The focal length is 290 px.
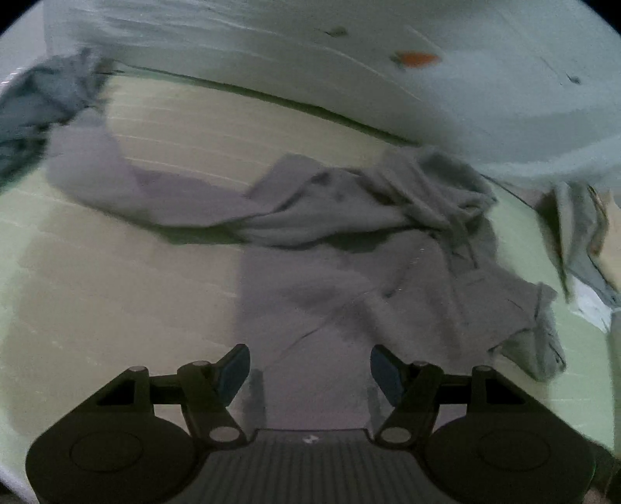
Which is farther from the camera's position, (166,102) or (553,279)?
(553,279)

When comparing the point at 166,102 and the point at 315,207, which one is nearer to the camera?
the point at 315,207

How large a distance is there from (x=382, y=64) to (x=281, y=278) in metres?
0.34

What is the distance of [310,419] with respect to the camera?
0.19 meters

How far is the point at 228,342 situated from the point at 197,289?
0.05m

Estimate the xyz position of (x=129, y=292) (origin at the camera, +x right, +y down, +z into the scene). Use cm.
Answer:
(-14.8, 1.0, 20.5)

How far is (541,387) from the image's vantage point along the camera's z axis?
0.924 feet

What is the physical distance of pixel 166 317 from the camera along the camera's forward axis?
20.3cm

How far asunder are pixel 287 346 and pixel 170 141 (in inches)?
11.89

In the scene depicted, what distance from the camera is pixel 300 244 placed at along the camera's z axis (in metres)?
0.27

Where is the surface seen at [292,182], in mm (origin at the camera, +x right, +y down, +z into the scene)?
(-20, -105, 302)

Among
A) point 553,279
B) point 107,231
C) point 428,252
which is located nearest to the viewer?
point 107,231

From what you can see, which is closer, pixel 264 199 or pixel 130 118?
pixel 264 199

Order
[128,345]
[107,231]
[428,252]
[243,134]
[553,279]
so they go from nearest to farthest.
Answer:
1. [128,345]
2. [107,231]
3. [428,252]
4. [243,134]
5. [553,279]

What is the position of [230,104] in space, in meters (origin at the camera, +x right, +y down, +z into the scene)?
(-0.131, -0.285, 0.399)

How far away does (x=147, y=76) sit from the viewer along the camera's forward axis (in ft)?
1.33

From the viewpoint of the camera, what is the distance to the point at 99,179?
256mm

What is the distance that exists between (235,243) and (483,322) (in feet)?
0.86

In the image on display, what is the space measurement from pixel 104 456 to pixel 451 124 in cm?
53.8

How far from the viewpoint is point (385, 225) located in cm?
28.9

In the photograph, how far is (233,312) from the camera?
0.22 m

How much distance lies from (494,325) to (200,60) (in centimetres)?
58.7

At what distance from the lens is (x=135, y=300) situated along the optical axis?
20.3 cm
